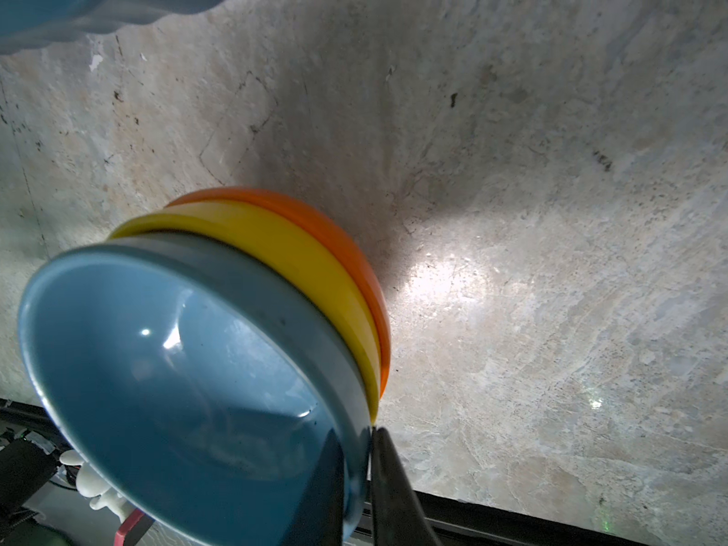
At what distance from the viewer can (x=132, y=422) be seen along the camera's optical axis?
0.122 m

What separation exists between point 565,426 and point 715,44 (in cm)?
16.4

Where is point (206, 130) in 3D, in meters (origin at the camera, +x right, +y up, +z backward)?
(-0.080, 0.068, -0.153)

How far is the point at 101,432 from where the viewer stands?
0.115 meters

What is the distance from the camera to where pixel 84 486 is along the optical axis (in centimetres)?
31.4

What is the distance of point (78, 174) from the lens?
0.188 m

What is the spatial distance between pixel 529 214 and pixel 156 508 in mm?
186

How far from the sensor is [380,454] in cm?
7.8

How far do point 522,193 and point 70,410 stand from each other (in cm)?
18.8

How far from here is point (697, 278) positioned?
126 millimetres

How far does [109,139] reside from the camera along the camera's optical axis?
6.71 inches

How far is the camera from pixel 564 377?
6.30 inches

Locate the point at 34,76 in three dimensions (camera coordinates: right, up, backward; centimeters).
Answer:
(-18.5, 10.3, -16.5)

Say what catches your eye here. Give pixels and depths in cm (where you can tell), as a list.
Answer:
- orange bowl [331,226]
- yellow bowl [284,250]: 8.5 cm

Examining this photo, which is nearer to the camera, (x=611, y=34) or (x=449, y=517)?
(x=611, y=34)

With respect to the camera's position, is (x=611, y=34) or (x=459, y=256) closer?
(x=611, y=34)

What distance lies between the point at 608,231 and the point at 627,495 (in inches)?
6.16

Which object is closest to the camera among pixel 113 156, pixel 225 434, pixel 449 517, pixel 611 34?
pixel 611 34
